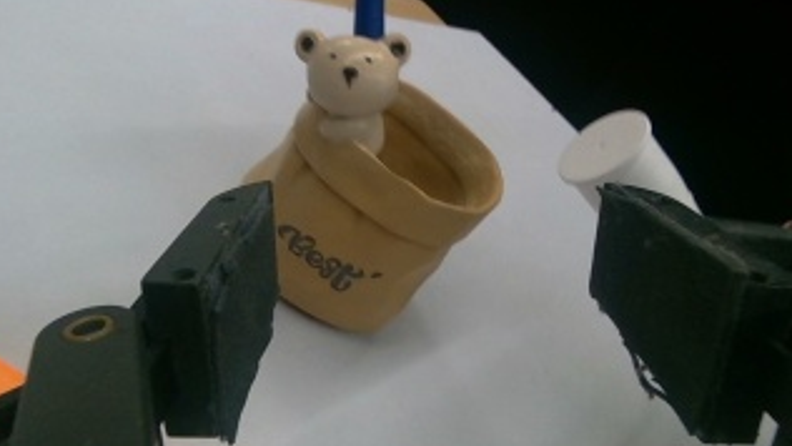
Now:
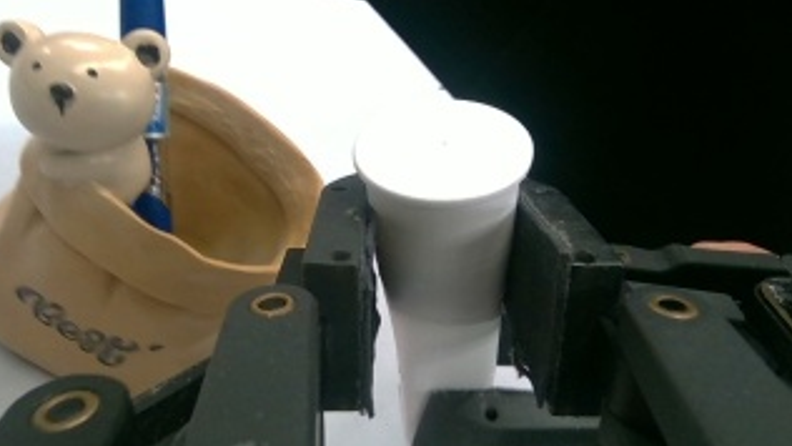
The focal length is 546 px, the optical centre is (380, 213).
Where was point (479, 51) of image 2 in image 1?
[575, 79]
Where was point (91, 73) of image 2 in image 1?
[368, 60]
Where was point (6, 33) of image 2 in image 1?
[305, 38]
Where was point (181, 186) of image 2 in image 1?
hidden
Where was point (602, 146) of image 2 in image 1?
[708, 170]
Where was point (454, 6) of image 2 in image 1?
[549, 37]
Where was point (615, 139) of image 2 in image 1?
[721, 162]
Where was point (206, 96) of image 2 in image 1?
[402, 91]
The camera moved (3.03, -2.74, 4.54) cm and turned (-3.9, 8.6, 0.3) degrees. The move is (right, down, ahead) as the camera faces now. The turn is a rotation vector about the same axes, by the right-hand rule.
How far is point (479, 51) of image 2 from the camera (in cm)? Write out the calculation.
In image 1: (575, 79)
Lens distortion: small
With the camera's turn undone = (575, 79) rotated by (3.9, -8.6, -0.3) degrees = (489, 44)
Shift in x = 489 - 479 = 10 px
Pixels from centre = 489 - 380 = 109 px
Depth = (focal length * move right - pixels from centre * move ahead) / shift = (546 * 3.03 - 109 * 4.54) / 10 = (1654.38 - 494.86) / 10 = 1159.52 / 10 = 116.0 cm
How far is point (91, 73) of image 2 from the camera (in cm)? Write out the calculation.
In image 1: (368, 60)
Lens distortion: small
With the camera's turn undone = (368, 60) rotated by (3.9, -8.6, -0.3) degrees = (283, 17)
Shift in x = 283 - 91 = 192 px
Pixels from centre = 283 - 380 = -97 px
Depth = (focal length * move right - pixels from centre * move ahead) / shift = (546 * 3.03 - (-97) * 4.54) / 192 = (1654.38 - (-440.38)) / 192 = 2094.76 / 192 = 10.9 cm
